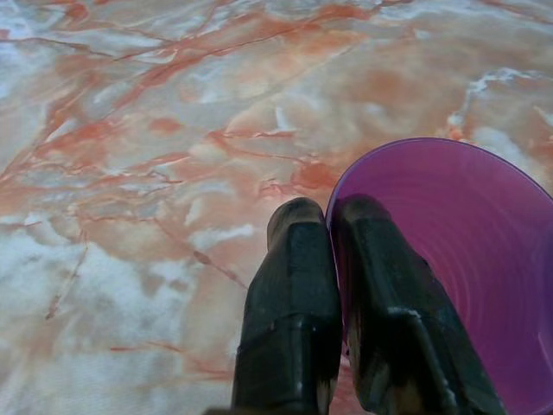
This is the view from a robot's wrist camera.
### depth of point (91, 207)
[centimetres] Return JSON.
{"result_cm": 22}

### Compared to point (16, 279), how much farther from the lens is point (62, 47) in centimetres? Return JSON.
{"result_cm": 17}

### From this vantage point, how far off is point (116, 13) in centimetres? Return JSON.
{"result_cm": 41}

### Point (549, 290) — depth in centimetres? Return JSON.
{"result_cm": 11}

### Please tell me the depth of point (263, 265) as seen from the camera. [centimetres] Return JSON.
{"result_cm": 7}

